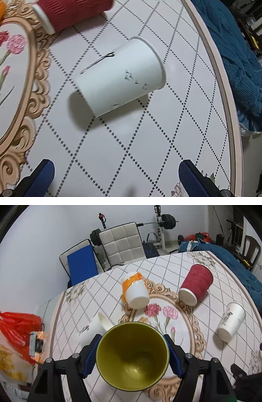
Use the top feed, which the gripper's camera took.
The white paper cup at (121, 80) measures 2.2 inches across.
